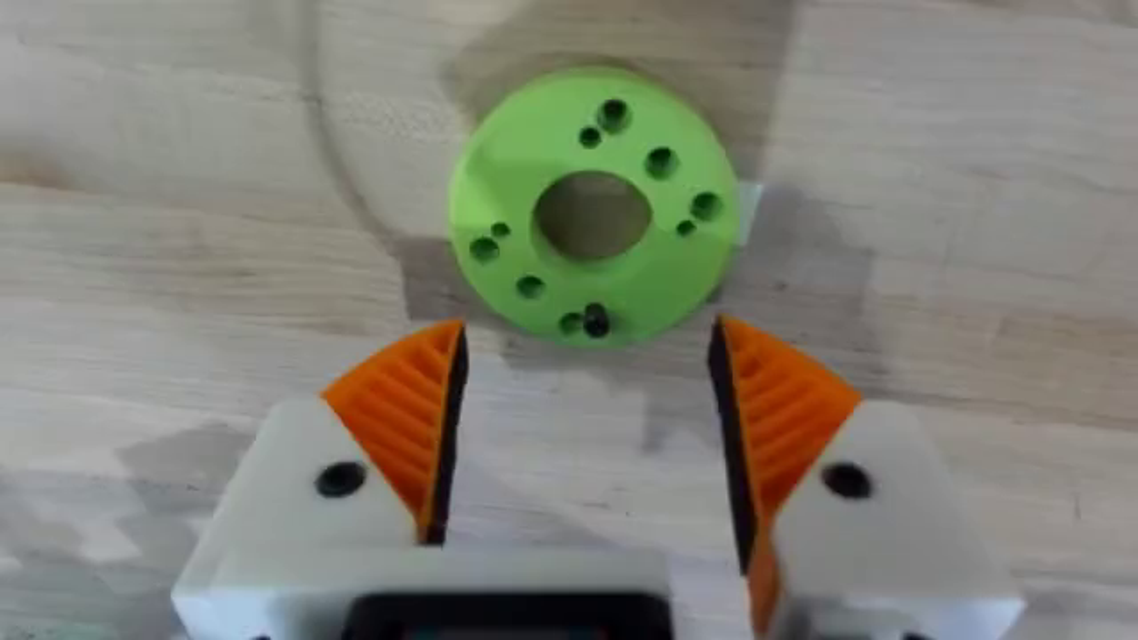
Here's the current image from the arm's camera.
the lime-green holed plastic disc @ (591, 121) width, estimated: 8.7cm
